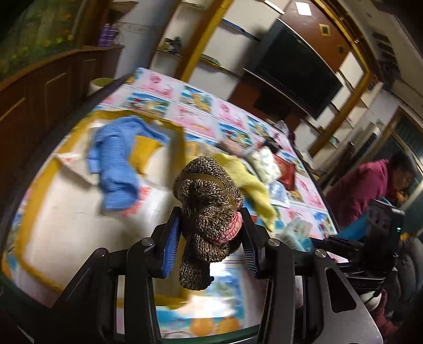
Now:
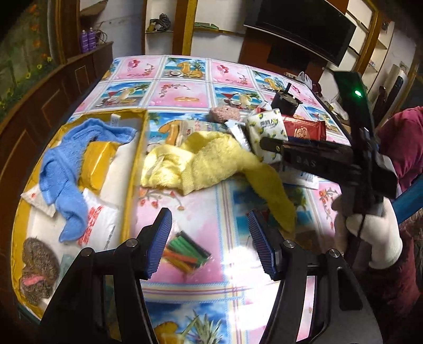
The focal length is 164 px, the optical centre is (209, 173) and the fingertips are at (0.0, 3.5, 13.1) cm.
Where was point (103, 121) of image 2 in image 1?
[146, 122]
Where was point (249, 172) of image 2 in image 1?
[253, 188]
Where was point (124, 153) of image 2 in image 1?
[160, 154]
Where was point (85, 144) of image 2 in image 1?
[135, 135]
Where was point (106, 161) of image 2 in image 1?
[150, 154]
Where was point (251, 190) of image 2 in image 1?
[249, 200]
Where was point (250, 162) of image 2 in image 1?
[255, 181]
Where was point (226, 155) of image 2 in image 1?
[241, 172]
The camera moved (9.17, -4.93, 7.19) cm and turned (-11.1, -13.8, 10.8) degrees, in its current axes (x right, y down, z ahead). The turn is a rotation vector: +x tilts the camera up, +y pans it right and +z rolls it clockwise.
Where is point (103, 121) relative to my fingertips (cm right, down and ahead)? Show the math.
Same point in image 1: (146, 122)
Lens distortion: too large to triangulate
Depth by eye ≈ 20.8 cm
Right of the camera ≈ -16.6 cm
Down from the camera ≈ -8.3 cm
Offset = (right, down, depth) - fingertips = (-16.6, -8.3, 20.8) - (0.0, 3.5, 13.1) = (-16.6, -11.8, 7.7) cm
Between the fingers? no
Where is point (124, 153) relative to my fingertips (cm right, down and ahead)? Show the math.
Same point in image 1: (160, 154)
Lens distortion: too large to triangulate
Depth by eye ≈ 21.3 cm
Right of the camera ≈ -12.3 cm
Down from the camera ≈ -2.9 cm
Offset = (right, down, depth) - fingertips = (-12.3, -2.9, 21.3) - (0.0, 3.5, 13.1) = (-12.3, -6.4, 8.2) cm
Between the fingers? no
